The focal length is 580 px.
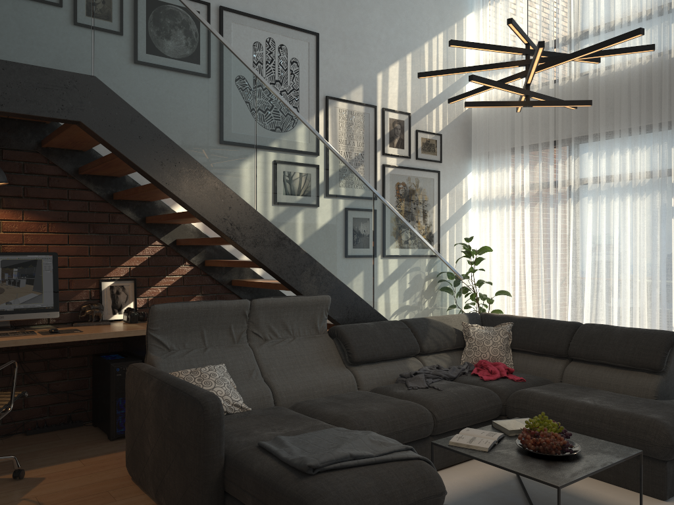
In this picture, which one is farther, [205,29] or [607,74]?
[607,74]

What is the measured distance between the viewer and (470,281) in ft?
23.2

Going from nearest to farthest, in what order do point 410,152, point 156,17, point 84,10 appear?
point 84,10
point 156,17
point 410,152

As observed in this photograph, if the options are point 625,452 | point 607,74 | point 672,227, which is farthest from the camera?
point 607,74

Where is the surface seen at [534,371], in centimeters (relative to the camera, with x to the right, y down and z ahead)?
(145, 87, 430)

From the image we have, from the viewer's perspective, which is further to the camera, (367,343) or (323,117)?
(323,117)

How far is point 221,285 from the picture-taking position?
16.6ft

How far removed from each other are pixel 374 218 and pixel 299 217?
709mm

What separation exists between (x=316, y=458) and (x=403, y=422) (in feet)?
3.31

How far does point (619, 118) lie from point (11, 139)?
205 inches

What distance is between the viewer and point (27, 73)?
307 centimetres

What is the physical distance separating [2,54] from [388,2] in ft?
14.0

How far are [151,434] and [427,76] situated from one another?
7.56 feet

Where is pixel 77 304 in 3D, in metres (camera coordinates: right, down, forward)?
(-1.94, 0.39, 4.35)

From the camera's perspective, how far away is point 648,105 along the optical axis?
213 inches

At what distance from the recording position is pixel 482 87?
3.09 metres

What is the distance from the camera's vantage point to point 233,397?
126 inches

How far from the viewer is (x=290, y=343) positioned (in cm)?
387

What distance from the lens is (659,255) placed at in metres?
5.31

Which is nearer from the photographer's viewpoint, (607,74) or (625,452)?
(625,452)

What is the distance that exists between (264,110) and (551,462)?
2.77 m

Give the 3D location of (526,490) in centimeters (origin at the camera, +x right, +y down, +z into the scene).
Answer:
(101, 127, 311)

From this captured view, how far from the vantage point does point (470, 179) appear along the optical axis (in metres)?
7.05
